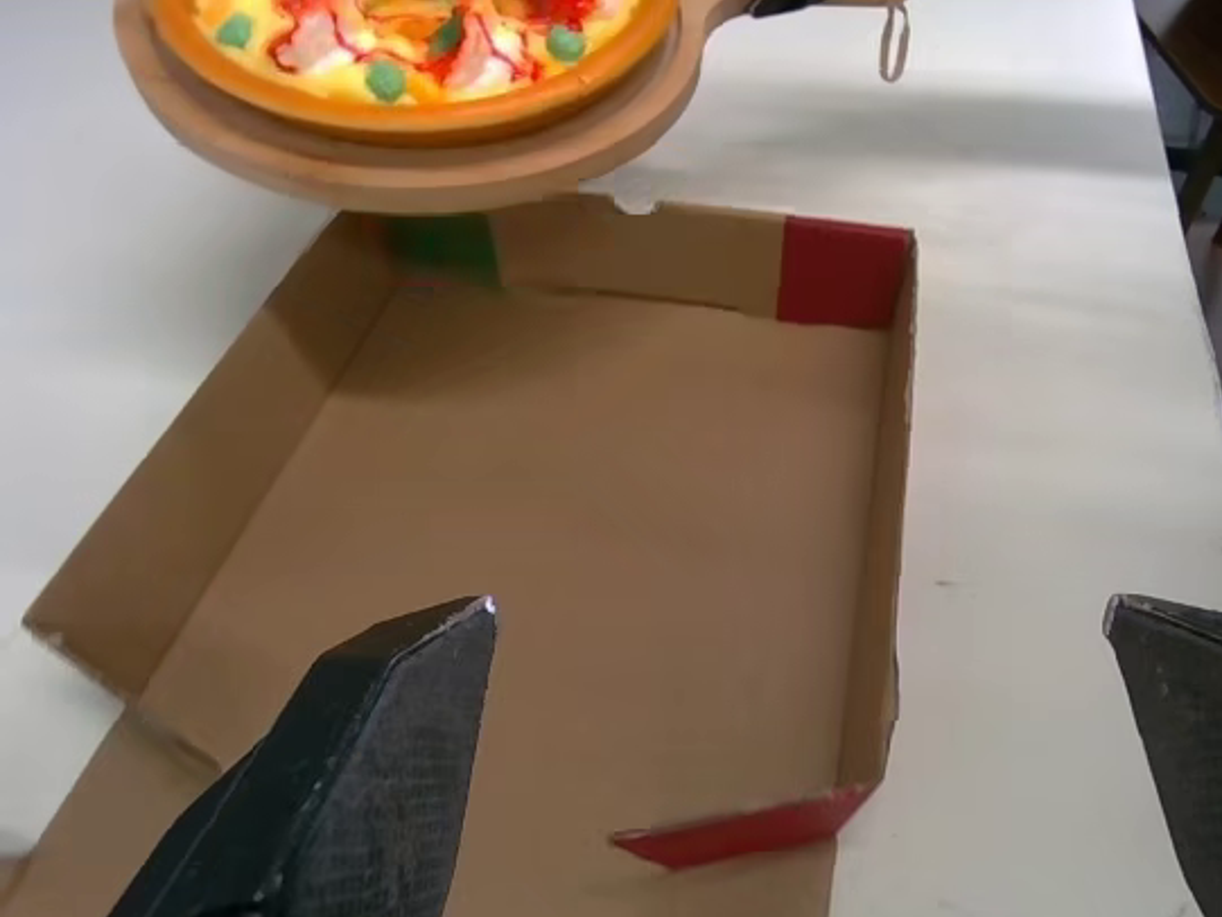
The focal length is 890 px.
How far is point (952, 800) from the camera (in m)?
0.237
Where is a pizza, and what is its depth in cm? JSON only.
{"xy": [389, 53], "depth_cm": 26.9}
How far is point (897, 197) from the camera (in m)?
0.400
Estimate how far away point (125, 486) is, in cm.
24.2
